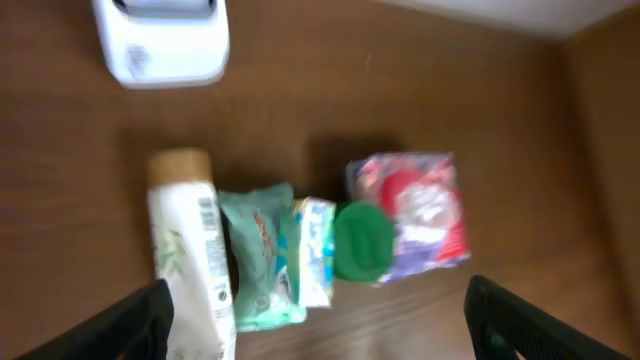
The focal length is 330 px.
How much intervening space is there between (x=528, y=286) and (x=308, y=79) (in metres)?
0.45

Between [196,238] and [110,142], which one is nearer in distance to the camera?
[196,238]

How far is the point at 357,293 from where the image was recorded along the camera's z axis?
13.84 inches

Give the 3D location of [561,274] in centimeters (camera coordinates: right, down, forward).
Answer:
(40.9, 16.0, 54.6)

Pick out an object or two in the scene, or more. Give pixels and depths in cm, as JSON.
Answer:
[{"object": "small blue-and-white packet", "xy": [313, 250], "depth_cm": 23.0}]

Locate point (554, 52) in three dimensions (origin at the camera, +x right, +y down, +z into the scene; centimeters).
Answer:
(49.3, -27.1, 67.8)

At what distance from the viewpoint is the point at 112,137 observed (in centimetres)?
26.8

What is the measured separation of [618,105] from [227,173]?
0.78 metres

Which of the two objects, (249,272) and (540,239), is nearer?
(249,272)

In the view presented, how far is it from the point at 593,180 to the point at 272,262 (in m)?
0.72

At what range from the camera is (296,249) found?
227mm

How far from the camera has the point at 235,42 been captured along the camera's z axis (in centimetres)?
33.5

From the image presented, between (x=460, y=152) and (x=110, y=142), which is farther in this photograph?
(x=460, y=152)

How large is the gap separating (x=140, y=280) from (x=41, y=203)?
0.09 m

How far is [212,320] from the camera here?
0.756 feet

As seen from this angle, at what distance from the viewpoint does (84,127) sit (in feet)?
0.85

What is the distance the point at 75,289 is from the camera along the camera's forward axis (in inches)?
9.42

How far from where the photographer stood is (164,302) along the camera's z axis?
0.300 ft
